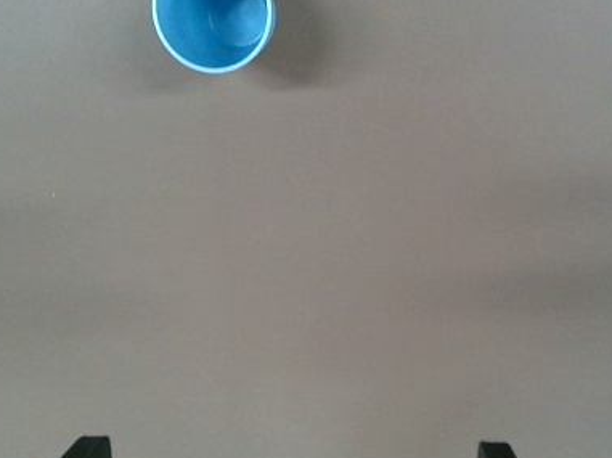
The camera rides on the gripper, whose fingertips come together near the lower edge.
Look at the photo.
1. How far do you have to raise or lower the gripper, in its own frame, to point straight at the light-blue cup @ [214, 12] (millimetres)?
Go 191 mm up.
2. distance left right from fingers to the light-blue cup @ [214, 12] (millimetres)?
87 mm left.
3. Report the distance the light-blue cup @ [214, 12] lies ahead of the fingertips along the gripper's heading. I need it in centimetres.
Around 35.5 cm forward.
